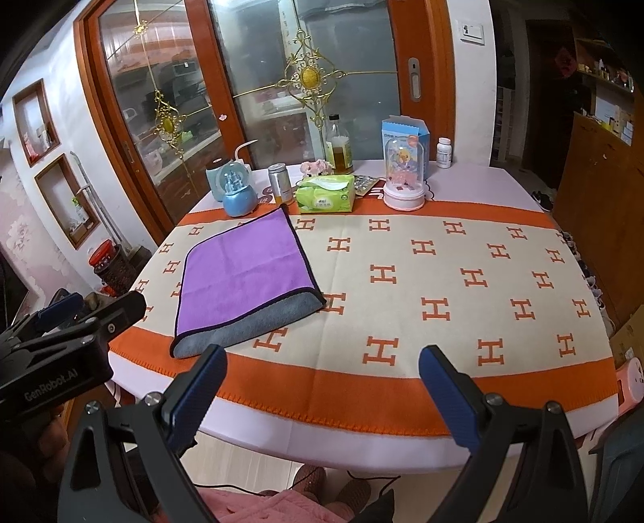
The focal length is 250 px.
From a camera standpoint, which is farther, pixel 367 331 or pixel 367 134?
pixel 367 134

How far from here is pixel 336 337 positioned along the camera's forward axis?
1.205 feet

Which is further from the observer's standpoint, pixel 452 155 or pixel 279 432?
pixel 452 155

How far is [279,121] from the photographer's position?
0.798 metres

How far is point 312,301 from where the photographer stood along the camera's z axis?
397mm

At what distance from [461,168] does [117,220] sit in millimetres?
2009

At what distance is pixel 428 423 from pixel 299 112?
0.969 metres

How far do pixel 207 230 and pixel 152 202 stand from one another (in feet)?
3.020

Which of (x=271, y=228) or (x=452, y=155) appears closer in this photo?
(x=271, y=228)

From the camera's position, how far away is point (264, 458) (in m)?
0.831

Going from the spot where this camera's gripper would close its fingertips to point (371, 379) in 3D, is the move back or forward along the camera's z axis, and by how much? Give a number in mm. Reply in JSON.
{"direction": "forward", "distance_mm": 183}

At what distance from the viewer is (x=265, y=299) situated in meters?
0.436

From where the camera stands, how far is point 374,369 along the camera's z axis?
32.1 cm

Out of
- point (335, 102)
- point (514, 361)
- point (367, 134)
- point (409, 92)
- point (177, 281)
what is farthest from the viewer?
point (367, 134)

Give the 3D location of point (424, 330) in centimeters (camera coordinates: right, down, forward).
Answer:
(15.5, 8.3, 34.7)

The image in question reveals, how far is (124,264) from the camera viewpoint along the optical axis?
119.1cm

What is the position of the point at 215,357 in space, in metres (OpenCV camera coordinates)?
(-0.051, 0.038, 0.103)

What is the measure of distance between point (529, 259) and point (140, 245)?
2.030m

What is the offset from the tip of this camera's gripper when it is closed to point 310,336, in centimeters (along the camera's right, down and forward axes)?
(-2.0, 5.7, 24.6)

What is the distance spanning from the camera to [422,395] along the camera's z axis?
283 mm

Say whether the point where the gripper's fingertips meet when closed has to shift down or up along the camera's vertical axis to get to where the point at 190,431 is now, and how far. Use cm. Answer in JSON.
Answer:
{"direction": "down", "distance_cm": 2.4}

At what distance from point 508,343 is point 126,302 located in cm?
45.9

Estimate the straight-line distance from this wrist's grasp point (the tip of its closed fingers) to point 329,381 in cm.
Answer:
22.1

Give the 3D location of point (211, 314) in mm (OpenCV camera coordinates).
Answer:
(-212, 72, 428)

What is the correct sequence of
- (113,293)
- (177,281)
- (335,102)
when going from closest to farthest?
(177,281) → (335,102) → (113,293)

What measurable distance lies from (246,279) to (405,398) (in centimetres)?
36.3

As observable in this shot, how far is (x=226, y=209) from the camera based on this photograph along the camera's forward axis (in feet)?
2.127
